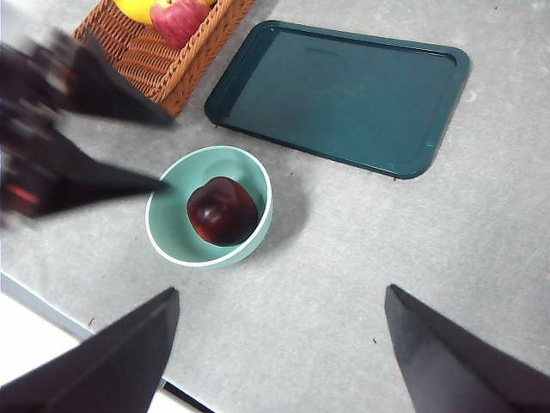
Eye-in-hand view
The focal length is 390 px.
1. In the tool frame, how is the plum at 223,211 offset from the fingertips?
0.051 metres left, 0.053 metres down, 0.204 metres forward
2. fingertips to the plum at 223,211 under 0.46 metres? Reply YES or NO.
YES
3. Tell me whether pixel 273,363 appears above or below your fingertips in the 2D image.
below
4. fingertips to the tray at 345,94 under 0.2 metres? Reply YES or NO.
NO
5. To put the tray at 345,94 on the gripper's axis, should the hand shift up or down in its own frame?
up
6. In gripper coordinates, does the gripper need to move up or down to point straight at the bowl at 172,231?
down
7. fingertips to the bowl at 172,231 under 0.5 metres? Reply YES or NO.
YES
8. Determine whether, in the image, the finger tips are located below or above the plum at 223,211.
below
